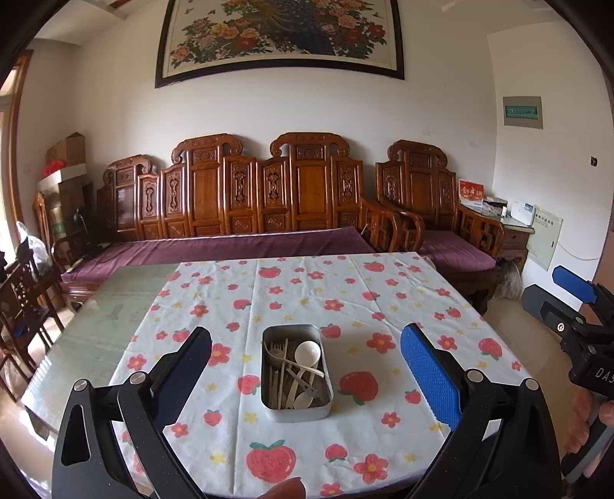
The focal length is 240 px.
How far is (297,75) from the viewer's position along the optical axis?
3.997ft

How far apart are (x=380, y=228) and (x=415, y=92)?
1.171 meters

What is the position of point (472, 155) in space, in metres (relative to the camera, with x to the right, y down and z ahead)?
(1.429, -0.908, 1.505)

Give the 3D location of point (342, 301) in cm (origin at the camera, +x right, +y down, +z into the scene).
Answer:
(10.4, 11.6, 67.5)

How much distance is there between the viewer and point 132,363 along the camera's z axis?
0.417 meters

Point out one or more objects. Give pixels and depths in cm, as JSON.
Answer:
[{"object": "table", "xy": [114, 307], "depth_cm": 59.7}, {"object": "strawberry-print tablecloth", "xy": [307, 291], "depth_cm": 71.9}, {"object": "round white spoon", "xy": [307, 351], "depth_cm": 47.6}, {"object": "purple cushion", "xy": [230, 245], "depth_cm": 130.8}, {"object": "grey metal tin", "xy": [295, 408], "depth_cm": 35.3}]

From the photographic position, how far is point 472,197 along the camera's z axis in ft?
5.064

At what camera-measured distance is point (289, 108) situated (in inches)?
52.18

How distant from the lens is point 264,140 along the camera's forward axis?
1.408 m

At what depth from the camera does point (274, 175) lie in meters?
1.451

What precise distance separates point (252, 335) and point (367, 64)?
1763 millimetres

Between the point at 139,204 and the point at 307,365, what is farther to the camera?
the point at 139,204

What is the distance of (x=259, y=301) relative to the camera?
67.0 cm

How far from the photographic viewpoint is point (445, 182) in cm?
152.5

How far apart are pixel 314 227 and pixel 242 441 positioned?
1.358m

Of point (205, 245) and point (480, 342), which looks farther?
point (205, 245)

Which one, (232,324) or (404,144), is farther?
(404,144)

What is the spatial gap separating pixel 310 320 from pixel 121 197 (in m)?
1.756
